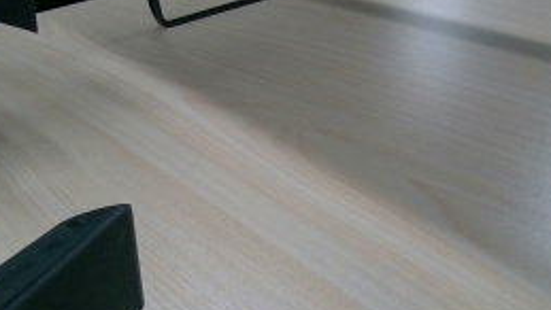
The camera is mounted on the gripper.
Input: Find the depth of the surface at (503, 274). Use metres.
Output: 0.172 metres.
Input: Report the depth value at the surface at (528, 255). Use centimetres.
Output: 17.8 centimetres.
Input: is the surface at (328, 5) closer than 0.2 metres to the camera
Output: No.
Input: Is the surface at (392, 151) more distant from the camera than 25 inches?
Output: No.
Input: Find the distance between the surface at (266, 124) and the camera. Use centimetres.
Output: 28.8 centimetres.
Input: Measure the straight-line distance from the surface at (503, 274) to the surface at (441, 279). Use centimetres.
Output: 2.5 centimetres.
